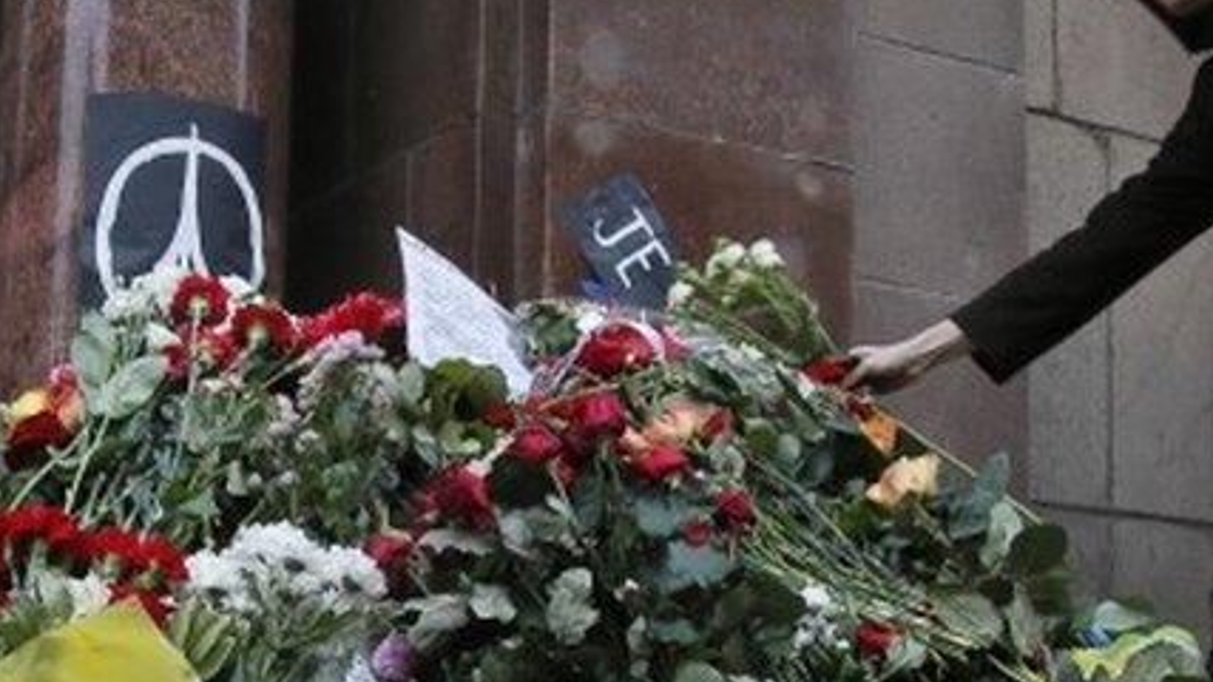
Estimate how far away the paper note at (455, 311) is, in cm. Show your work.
Edge pixels: (399, 227), (530, 390)
Actual size ≈ 27.4 cm
Size in the image = √((530 − 399)² + (390 − 227)²) = 209 px
Focal length ≈ 2950 px
Distance = focal length × actual size / size in the image = 2950 × 27.4 / 209 = 386.7 cm
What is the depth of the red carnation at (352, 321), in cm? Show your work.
Edge pixels: (301, 326), (404, 319)
Actual size ≈ 13.7 cm
Size in the image = √((404 − 301)² + (326 − 319)²) = 103 px
Distance = focal length × actual size / size in the image = 2950 × 13.7 / 103 = 392.4 cm
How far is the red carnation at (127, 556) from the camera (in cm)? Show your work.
Edge pixels: (84, 547), (184, 565)
Actual size ≈ 11.9 cm
Size in the image = √((184 − 84)² + (565 − 547)²) = 102 px
Distance = focal length × actual size / size in the image = 2950 × 11.9 / 102 = 344.2 cm
